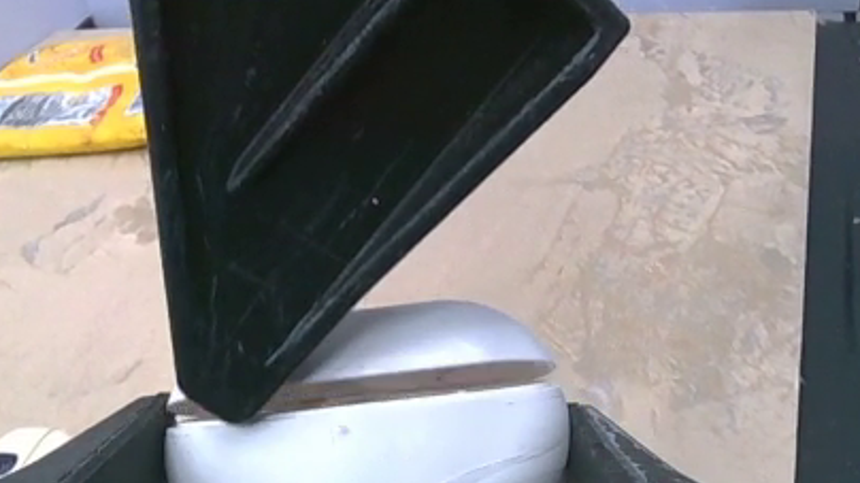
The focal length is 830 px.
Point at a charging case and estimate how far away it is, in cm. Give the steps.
Location: (414, 441)
Edges: (166, 458), (568, 412)
Span in the image = sqrt((568 - 166)**2 + (458 - 412)**2) = 405 px
True span ~ 6.4 cm
Depth = focal length * true span / span in the image = 830 * 6.4 / 405 = 13.1 cm
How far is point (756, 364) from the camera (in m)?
0.352
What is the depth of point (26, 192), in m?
0.589
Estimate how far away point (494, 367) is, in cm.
13.3
